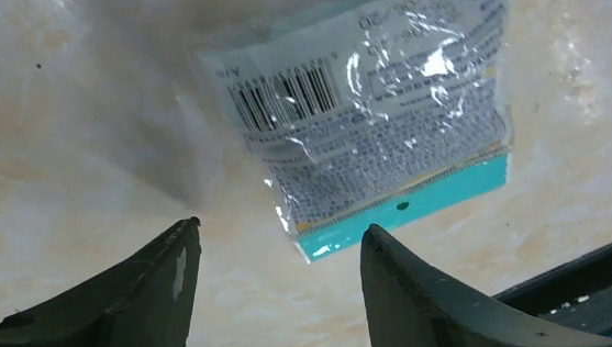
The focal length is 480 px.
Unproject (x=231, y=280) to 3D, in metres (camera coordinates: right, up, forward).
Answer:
(-0.030, -0.042, 0.185)

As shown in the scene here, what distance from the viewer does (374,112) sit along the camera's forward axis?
0.411 ft

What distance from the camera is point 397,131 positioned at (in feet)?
0.435

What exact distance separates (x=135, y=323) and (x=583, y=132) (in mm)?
153

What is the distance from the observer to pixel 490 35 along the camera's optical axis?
0.389ft

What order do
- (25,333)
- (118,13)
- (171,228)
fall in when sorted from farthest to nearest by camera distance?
(171,228), (118,13), (25,333)

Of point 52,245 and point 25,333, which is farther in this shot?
point 52,245

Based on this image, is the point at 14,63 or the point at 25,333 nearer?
the point at 25,333

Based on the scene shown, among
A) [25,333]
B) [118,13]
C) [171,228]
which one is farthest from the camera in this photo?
[171,228]

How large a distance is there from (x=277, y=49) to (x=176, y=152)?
1.85 inches

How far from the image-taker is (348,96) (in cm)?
11.9

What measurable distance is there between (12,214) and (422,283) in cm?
12.1

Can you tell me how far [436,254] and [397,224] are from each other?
0.034 m

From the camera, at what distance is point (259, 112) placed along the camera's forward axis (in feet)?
0.383

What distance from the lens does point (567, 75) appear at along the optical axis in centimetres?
14.5

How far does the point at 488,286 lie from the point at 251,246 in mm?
123

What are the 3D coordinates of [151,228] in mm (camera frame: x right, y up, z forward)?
(-52, -19, 156)

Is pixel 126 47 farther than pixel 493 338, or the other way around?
pixel 126 47

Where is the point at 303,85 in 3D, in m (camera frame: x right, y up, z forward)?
(-0.001, 0.021, 0.113)

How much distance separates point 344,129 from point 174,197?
2.32 inches

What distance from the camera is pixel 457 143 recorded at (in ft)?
0.477

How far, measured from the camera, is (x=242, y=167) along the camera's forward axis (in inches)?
5.69

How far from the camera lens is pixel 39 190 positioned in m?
0.135
